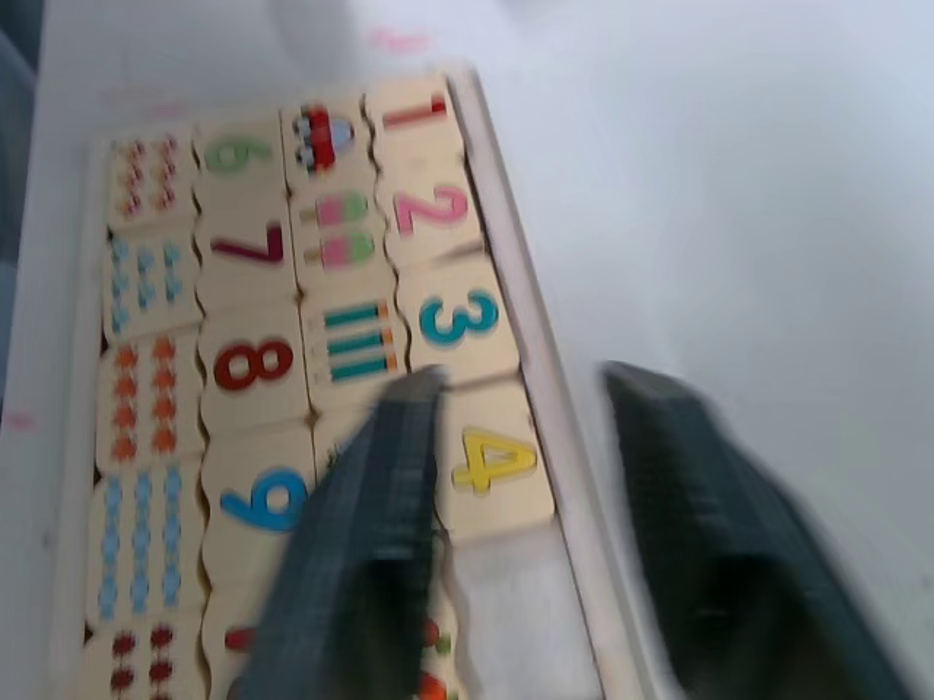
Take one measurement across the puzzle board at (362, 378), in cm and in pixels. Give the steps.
Real size ≈ 12.3 cm
Endpoints: (92, 432), (549, 341)
Apparent size = √((549 − 92)² + (432 − 341)²) = 466 px
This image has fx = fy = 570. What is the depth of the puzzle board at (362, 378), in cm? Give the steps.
Distance = focal length × real size / apparent size = 570 × 12.3 / 466 = 15.0 cm
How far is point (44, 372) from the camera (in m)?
0.161
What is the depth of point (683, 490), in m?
0.067
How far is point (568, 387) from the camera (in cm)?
14.8
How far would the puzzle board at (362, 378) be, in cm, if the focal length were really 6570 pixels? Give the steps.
Distance = focal length × real size / apparent size = 6570 × 12.3 / 466 = 173.4 cm
